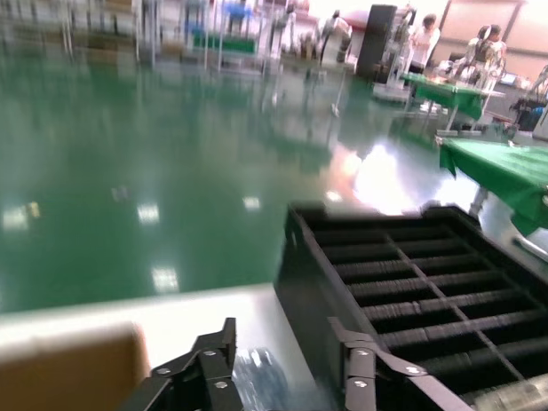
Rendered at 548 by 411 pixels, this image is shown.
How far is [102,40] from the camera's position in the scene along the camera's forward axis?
5477 millimetres

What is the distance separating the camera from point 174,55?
233.18 inches

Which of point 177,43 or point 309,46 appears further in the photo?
point 177,43

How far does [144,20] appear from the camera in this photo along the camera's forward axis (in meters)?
5.604

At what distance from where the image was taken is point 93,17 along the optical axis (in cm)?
532.3

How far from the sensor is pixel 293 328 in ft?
1.702

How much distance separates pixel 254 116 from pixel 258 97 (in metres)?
1.048

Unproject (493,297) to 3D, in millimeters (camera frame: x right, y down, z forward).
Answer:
(293, 123, 464)

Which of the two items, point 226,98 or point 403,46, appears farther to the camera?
point 403,46

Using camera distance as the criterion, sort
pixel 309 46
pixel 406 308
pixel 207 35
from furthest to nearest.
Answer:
1. pixel 207 35
2. pixel 309 46
3. pixel 406 308

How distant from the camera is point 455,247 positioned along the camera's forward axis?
563 millimetres

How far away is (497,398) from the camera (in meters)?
0.305

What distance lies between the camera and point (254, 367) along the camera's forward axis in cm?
44.7

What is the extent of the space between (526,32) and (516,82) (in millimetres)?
948

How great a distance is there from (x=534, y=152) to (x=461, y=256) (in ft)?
5.661

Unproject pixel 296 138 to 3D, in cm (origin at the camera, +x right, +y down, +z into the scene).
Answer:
(24.5, -73.6, 385.2)

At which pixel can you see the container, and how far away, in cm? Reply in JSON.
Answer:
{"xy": [416, 283], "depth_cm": 46.9}

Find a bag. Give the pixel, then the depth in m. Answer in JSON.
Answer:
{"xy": [257, 375], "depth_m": 0.436}

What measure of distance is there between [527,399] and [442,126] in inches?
236.82
